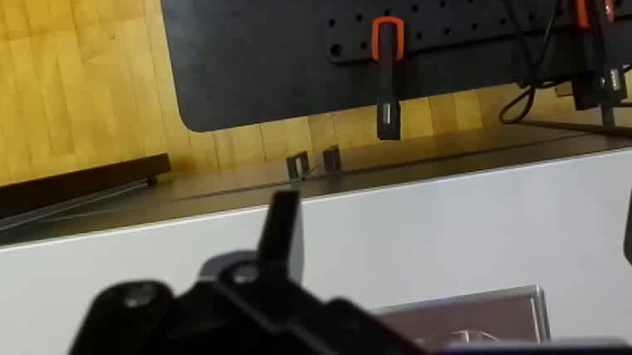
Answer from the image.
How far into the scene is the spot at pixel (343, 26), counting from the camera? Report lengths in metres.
Approximately 0.557 m.
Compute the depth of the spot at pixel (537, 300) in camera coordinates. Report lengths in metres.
It's about 0.562 m away.
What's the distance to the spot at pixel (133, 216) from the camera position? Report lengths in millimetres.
Somewhere near 696 mm.
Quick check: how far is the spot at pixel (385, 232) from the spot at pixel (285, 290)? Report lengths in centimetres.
About 47.5 cm.
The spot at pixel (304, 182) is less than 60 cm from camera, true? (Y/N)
N
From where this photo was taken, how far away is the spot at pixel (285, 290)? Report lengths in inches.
About 4.3 in from the camera.
